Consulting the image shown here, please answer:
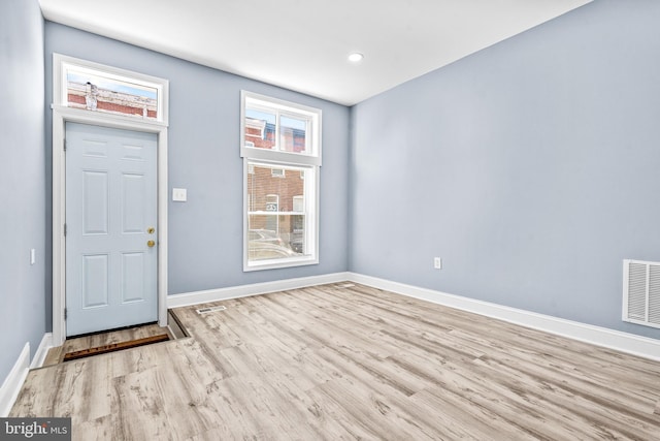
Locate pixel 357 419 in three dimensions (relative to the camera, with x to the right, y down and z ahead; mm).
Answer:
(151, 1098, 1730)

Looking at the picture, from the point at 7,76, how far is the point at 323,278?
4139 mm

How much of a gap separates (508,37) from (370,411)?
3.76 meters

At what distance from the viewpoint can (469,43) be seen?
11.2 ft

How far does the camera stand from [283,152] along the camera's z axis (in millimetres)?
4668

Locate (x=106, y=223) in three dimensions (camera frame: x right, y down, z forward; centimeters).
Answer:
(-229, 3, 322)

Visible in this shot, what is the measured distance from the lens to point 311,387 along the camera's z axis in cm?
205

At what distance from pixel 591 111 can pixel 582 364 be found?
2122mm

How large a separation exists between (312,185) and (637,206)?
3782mm

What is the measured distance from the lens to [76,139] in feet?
10.1

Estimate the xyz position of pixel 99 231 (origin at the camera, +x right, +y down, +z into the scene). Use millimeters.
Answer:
(-2343, 115, 3189)

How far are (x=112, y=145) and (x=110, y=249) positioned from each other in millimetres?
1080

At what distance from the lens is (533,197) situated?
3141 mm

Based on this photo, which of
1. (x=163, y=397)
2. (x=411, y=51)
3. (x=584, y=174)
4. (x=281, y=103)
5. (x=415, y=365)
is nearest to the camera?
(x=163, y=397)

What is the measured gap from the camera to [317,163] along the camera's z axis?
5.02 meters

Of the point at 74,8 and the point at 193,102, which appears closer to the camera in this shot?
the point at 74,8

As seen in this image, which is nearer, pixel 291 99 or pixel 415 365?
pixel 415 365

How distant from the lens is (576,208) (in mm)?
2854

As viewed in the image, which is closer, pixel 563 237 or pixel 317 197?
pixel 563 237

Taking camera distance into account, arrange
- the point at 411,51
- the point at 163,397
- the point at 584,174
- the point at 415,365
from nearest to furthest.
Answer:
the point at 163,397 < the point at 415,365 < the point at 584,174 < the point at 411,51

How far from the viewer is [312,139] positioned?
5.09 metres

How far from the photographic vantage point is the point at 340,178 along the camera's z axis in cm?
537

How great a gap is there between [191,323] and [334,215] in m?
2.83
